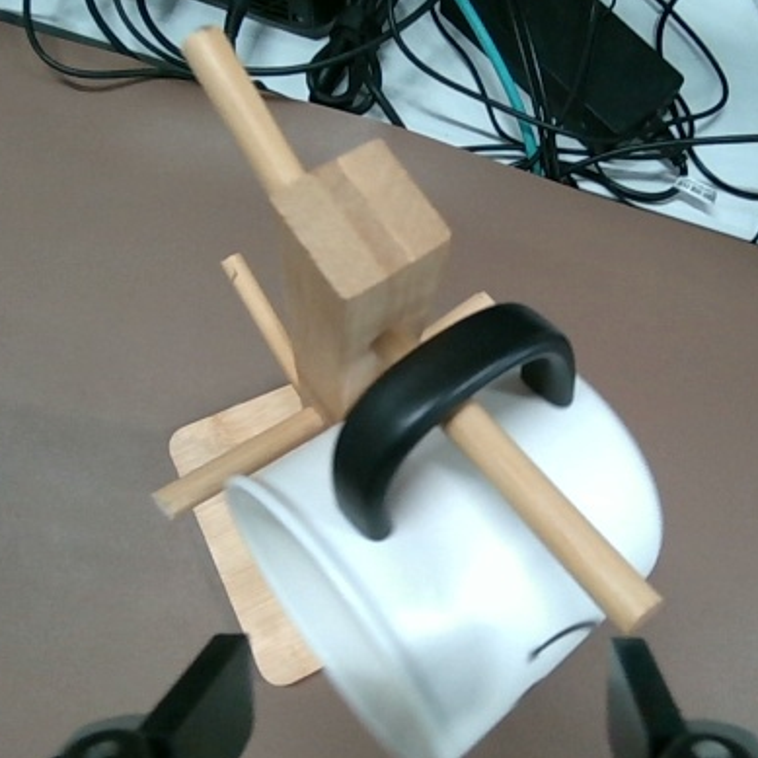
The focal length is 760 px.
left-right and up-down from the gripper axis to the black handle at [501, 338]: right by 0.6 inches, then up by 3.0 inches
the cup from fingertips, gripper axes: right by 0.1 inches, then up by 0.6 inches, then back by 0.1 inches
